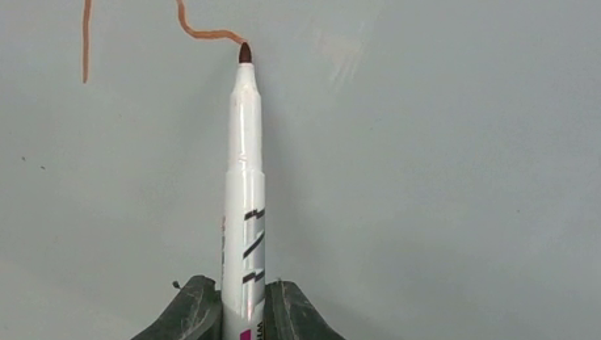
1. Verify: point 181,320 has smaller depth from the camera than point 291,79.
Yes.
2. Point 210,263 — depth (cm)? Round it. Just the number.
20
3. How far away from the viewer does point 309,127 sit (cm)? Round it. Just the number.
16
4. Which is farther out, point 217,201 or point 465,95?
point 217,201
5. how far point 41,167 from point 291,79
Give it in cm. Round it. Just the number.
10
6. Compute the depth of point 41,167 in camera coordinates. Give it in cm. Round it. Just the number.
20
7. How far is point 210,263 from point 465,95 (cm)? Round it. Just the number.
10
